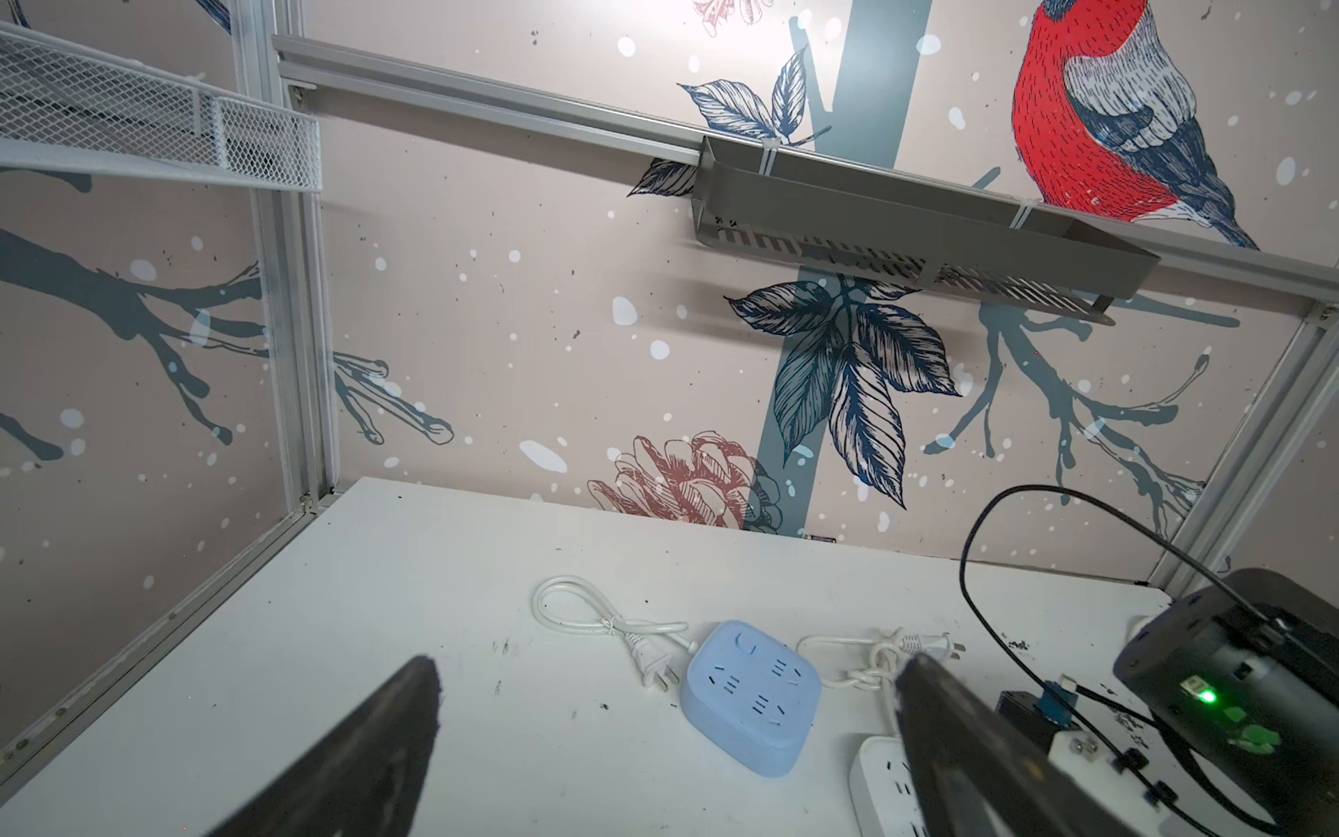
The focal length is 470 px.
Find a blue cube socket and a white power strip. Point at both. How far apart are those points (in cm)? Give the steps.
Blue cube socket: at (750, 684), depth ~ 37.5 cm
White power strip: at (881, 774), depth ~ 32.8 cm
Difference across the image ~ 8.9 cm
Depth difference = 37.5 - 32.8 = 4.7 cm
Distance = sqrt(difference across the image**2 + depth difference**2) = sqrt(8.9**2 + 4.7**2) = 10.1 cm
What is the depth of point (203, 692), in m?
0.326
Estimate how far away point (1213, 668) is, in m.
0.182
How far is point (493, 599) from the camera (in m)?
0.445
